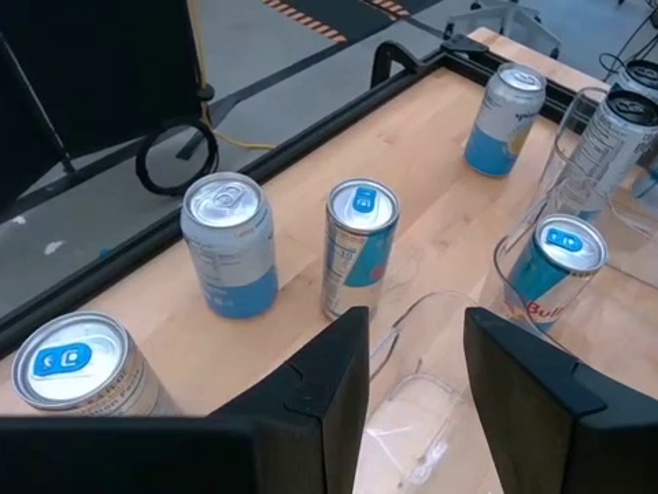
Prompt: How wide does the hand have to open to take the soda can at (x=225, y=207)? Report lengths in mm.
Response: 61 mm

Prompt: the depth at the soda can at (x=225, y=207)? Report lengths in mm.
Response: 312 mm

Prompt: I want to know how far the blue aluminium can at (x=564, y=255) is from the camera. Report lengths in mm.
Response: 305 mm

